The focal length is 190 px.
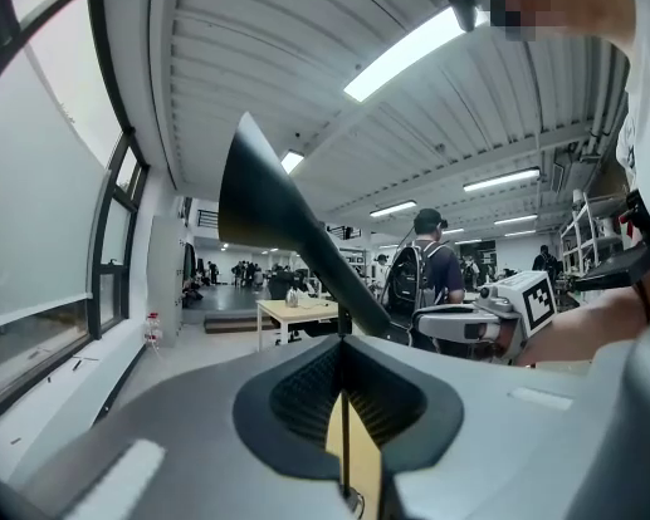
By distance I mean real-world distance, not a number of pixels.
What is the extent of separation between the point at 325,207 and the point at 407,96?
346.7cm

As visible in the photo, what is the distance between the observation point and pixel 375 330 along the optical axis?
23.6 centimetres

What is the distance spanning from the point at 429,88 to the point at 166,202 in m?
4.087

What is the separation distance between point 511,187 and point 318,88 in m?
4.123

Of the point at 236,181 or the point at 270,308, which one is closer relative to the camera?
the point at 236,181

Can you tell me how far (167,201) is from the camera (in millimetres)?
2787

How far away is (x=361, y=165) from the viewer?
275.0 centimetres

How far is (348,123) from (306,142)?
786 millimetres

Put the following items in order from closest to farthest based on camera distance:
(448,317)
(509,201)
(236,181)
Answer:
(236,181) → (448,317) → (509,201)

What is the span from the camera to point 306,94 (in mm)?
1459

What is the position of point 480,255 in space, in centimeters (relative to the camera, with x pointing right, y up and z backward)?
(411.4, 4.0, -412.8)

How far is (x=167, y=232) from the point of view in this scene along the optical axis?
224.4cm

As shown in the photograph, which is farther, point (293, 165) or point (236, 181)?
point (293, 165)

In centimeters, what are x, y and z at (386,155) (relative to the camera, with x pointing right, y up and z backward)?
(88.5, 152.0, -241.5)

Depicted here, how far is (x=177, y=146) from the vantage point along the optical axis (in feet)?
6.985

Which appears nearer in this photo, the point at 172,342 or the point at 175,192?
the point at 172,342

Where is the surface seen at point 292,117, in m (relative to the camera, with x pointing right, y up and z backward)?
(-0.389, 1.583, -1.777)

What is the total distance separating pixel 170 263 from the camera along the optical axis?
7.413 feet

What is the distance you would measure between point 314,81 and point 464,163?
2.423m

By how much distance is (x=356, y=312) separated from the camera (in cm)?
23.4

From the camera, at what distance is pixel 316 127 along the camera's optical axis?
1.939 meters

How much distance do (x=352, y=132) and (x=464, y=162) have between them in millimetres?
1805

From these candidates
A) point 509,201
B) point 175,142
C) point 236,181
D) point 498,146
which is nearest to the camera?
point 236,181
